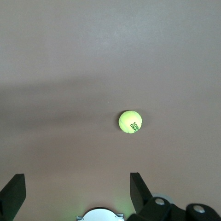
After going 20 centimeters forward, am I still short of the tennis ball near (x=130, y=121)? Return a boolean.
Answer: true
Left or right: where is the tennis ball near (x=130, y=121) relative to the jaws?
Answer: right
